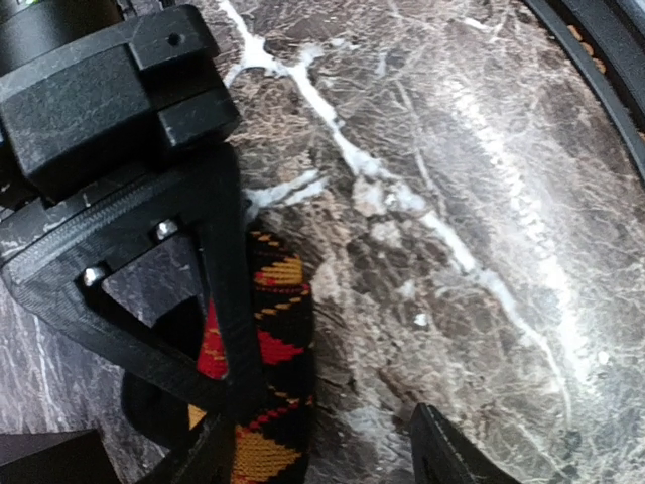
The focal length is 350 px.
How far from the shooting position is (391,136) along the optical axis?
0.116 m

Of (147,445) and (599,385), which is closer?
(599,385)

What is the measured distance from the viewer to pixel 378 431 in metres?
0.112

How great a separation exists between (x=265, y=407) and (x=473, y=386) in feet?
0.227

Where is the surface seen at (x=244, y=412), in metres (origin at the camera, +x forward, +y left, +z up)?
(0.094, 0.021, -0.050)

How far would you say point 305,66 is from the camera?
0.421 feet

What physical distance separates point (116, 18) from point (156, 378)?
99 mm

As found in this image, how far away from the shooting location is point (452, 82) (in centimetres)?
11.0

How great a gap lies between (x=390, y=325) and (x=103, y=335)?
0.288ft

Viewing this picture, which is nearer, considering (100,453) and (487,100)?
(487,100)

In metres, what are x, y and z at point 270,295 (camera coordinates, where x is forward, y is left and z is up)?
(0.105, 0.013, -0.016)

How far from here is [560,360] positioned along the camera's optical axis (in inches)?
3.67

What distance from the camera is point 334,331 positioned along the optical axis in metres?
0.119

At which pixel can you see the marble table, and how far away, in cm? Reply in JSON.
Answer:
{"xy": [484, 202], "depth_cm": 10.5}

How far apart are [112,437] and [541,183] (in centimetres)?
24.4

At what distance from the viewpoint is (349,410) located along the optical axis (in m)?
0.116

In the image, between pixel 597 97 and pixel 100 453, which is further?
pixel 100 453

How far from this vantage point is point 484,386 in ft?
0.333
